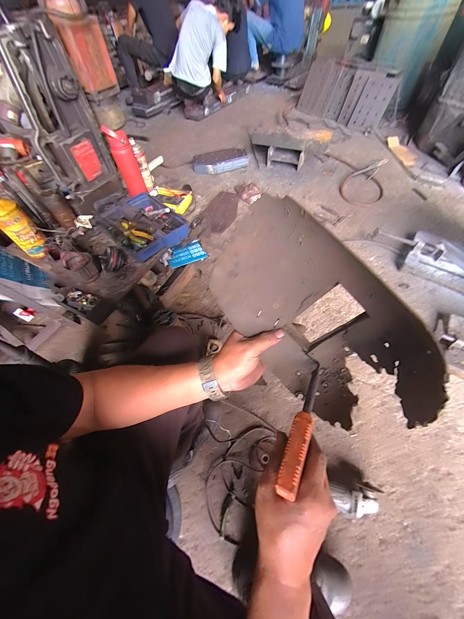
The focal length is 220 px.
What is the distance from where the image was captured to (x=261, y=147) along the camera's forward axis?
5.817 ft

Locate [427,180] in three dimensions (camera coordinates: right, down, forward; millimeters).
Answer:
(1359, -896, 1549)

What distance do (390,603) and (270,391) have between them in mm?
564

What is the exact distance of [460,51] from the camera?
58.00 inches

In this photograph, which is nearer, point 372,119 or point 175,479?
point 175,479

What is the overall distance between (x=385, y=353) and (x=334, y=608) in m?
0.682

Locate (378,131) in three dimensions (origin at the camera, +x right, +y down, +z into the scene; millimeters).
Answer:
(1353, -1646, 2059)

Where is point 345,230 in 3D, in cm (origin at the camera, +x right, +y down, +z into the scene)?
(67.5, -47.1, 132.1)

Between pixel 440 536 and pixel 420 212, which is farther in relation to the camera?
pixel 420 212

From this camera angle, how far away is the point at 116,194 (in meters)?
0.820

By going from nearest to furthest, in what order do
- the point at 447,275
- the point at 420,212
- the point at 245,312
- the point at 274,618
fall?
the point at 274,618, the point at 245,312, the point at 447,275, the point at 420,212

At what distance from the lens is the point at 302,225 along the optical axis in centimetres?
26.1

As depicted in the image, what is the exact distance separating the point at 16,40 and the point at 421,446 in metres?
1.669

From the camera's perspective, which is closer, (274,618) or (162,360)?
(274,618)

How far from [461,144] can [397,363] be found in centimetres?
233.0

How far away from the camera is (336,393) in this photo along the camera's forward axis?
0.321m

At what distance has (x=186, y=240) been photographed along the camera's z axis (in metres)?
0.887

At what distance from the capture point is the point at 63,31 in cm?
64.3

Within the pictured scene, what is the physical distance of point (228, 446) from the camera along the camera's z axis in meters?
0.739

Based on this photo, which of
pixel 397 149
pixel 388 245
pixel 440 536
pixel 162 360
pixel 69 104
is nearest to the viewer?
pixel 162 360

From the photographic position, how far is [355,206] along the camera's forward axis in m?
1.441

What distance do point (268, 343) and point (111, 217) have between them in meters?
0.810

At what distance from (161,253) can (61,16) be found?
64.2cm
